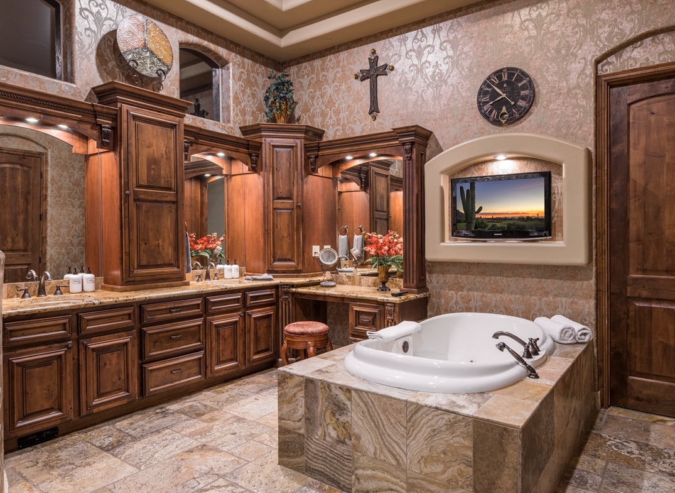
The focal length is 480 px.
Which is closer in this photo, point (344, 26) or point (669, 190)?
point (669, 190)

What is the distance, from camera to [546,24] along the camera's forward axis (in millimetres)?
3715

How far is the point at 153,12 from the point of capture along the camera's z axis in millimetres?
4172

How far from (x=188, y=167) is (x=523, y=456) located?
379cm

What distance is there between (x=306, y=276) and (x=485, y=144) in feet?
6.68

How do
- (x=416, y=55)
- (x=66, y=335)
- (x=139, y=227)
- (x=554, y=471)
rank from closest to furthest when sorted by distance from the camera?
(x=554, y=471) → (x=66, y=335) → (x=139, y=227) → (x=416, y=55)

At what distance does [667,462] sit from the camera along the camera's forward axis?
2603 mm

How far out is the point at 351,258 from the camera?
15.9ft

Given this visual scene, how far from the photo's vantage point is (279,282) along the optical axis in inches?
174

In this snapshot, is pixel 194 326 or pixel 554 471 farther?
pixel 194 326

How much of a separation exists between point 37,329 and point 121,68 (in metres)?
2.22

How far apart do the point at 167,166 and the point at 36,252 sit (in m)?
1.11

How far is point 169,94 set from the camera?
4.21 m

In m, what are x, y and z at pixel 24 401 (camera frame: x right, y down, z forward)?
(-1.82, 0.90, 2.75)

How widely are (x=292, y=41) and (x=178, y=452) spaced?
3.92m

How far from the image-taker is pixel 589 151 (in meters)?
3.50

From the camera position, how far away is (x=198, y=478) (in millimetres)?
2426

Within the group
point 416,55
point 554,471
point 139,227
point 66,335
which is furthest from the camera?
point 416,55

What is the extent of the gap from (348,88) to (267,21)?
986mm

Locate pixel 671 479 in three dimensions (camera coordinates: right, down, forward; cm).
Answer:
(172, 120, 241)

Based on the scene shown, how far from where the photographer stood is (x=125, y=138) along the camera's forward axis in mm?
3540

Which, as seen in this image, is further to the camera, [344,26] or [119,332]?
[344,26]

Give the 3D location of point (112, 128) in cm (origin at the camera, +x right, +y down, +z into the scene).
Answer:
(-165, -86, 356)
